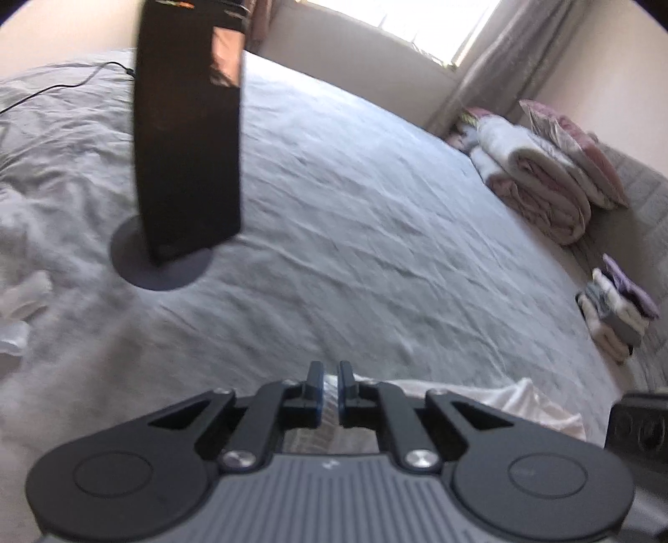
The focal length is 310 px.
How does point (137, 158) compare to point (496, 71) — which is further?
point (496, 71)

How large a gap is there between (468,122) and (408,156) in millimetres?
1552

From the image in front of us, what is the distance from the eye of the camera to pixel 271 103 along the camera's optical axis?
23.59 inches

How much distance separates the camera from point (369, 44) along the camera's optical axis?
1.836m

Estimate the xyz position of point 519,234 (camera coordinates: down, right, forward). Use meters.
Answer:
(-0.164, 0.541, 0.764)

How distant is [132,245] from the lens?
20.5 cm

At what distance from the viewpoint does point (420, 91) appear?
2.033 m

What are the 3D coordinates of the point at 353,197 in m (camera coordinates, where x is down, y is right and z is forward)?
(-0.129, 0.032, 0.410)

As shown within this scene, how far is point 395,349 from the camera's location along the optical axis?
0.246 m

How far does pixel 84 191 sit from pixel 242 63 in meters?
0.186

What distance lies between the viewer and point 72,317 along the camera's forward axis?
143 mm

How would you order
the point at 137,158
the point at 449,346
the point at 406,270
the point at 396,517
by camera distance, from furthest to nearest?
the point at 406,270 → the point at 449,346 → the point at 137,158 → the point at 396,517

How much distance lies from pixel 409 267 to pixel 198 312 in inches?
9.34

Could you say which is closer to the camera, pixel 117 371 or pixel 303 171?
pixel 117 371

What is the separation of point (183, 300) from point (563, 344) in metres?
0.571

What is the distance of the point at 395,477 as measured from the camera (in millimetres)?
52

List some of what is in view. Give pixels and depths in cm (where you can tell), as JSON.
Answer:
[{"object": "white garment", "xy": [530, 402], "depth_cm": 26.3}, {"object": "curtained window", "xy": [440, 29]}, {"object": "grey bedsheet", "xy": [376, 216], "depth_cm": 39.9}, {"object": "thin black cable", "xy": [62, 85]}, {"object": "black phone", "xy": [188, 138], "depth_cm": 14.9}]

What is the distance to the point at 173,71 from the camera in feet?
0.393
